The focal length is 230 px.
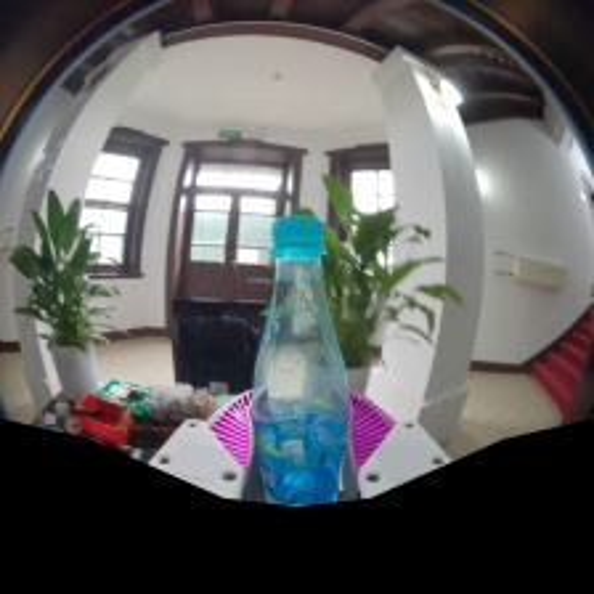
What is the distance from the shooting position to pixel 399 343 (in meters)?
1.241

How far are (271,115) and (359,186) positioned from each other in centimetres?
180.1

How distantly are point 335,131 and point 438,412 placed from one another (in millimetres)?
3771

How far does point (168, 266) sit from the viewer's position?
3.022 meters

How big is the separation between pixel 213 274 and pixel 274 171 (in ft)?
6.468

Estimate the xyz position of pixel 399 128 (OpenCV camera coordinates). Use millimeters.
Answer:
(700, -1162, 1171)

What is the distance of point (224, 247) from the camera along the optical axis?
3469mm

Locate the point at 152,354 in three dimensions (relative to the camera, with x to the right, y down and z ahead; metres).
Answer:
(-1.742, 0.696, 2.300)

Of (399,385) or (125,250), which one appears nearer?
(399,385)

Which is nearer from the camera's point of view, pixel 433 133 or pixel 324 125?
pixel 433 133

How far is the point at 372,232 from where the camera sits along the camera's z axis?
43.4 centimetres

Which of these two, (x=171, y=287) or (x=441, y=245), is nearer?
(x=441, y=245)

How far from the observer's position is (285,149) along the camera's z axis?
3.066 metres

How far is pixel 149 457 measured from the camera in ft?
0.837

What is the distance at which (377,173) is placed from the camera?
3.080 metres

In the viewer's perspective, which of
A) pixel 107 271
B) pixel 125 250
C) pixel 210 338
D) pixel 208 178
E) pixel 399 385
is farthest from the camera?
pixel 208 178

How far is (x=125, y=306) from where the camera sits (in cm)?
265.9

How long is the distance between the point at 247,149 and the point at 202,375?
333.2cm

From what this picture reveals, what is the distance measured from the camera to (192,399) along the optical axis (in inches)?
16.02

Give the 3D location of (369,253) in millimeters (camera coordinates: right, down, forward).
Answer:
(150, -89, 467)

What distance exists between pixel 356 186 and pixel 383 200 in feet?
1.861

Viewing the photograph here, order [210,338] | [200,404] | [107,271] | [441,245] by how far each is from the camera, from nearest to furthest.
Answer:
[200,404]
[210,338]
[441,245]
[107,271]

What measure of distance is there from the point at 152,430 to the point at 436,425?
1.382 meters
